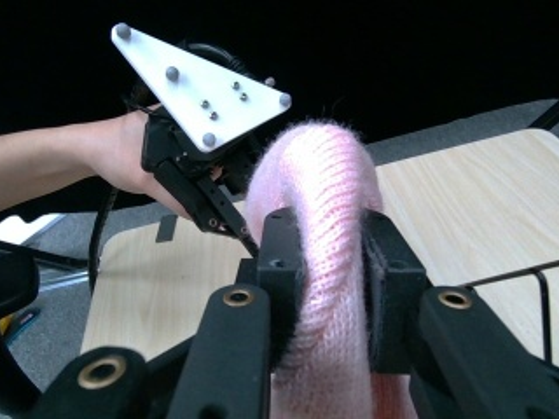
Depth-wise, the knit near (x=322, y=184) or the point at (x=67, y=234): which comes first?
the knit near (x=322, y=184)
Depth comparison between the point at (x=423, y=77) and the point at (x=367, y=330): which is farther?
the point at (x=423, y=77)
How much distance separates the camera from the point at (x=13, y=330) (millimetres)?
about 1286 millimetres
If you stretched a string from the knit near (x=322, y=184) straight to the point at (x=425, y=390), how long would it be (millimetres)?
about 47 millimetres
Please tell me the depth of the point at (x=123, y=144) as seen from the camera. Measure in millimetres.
about 272 millimetres
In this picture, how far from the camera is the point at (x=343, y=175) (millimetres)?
about 90 millimetres
